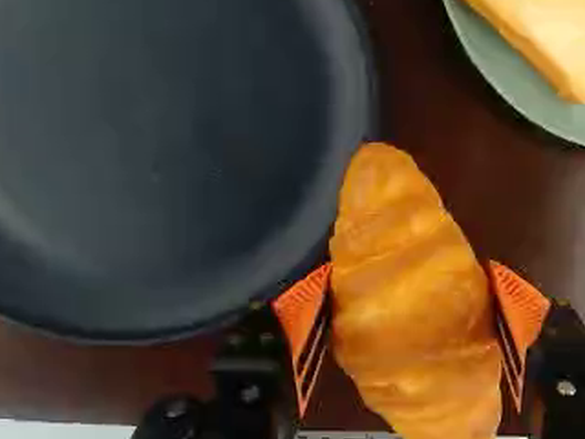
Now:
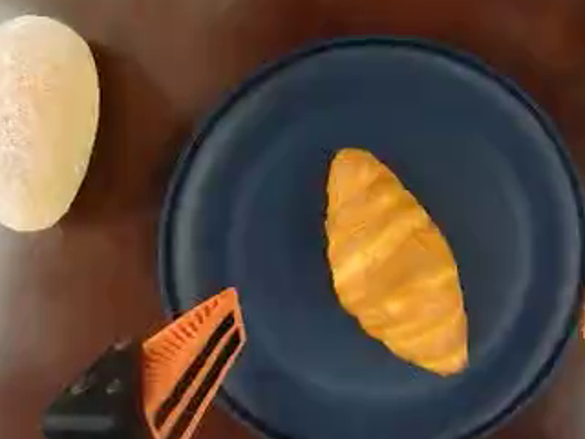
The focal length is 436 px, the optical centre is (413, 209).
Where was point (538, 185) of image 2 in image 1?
[312, 17]
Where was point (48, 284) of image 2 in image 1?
out of view
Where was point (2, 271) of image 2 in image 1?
out of view
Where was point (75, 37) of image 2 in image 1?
out of view
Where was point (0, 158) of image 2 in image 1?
out of view
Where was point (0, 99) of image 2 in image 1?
out of view
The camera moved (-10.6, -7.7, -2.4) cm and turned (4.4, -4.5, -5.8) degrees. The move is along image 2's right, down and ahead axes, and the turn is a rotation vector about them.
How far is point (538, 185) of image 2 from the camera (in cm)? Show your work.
Match in image 1: (312, 17)
Lens distortion: small
With the camera's turn undone = (312, 17) rotated by (-4.4, 4.5, 5.8) degrees = (367, 51)
Disparity in x = 367 − 538 = -171 px
Pixels from centre = 367 − 413 = -46 px
Depth = (focal length × move right − pixels from centre × move ahead) / disparity = (436 × (-10.6) − (-46) × (-2.4)) / (-171) = (-4621.6 − 110.4) / (-171) = -4732 / (-171) = 27.7 cm
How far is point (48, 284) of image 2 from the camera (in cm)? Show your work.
Match in image 1: out of view, so can't triangulate
Estimated depth ≈ 25.8 cm
